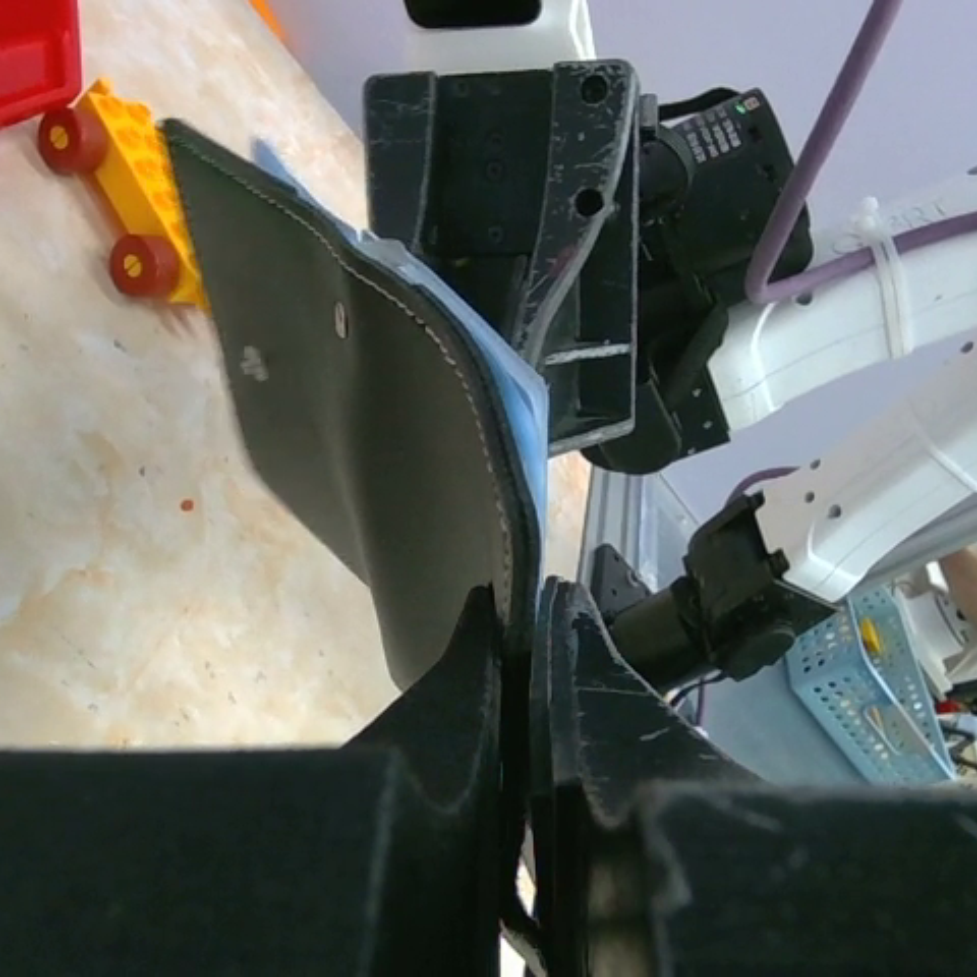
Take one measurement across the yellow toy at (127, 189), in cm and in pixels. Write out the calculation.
Real size ≈ 9.6 cm
Opposite edges: (78, 102), (192, 304)
Size in the image = √((192 − 78)² + (304 − 102)²) = 232 px
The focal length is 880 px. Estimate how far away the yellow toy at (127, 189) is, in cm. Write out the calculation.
Distance from the camera = focal length × real size / size in the image = 880 × 9.6 / 232 = 36.4 cm
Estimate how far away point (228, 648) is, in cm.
33.8
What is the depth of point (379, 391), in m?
0.162
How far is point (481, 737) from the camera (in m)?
0.086
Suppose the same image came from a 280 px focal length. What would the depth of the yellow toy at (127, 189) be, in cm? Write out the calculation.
Distance from the camera = focal length × real size / size in the image = 280 × 9.6 / 232 = 11.6 cm
